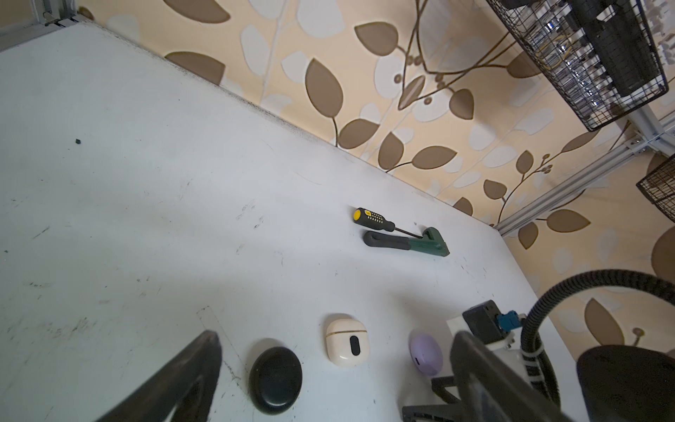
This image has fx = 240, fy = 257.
[request] In this gripper camera view, is the cream charging case at <348, 345> too wide to fit between fingers that open to 3 centimetres?
[reply] Yes.
[request] Along the camera's axes, how far is it from the screwdriver at <369, 218> to the cream charging case at <348, 345> in each of left/right, up/down and forward/back?
[reply] Left by 4.4 centimetres; down by 12.6 centimetres; back by 15.1 centimetres.
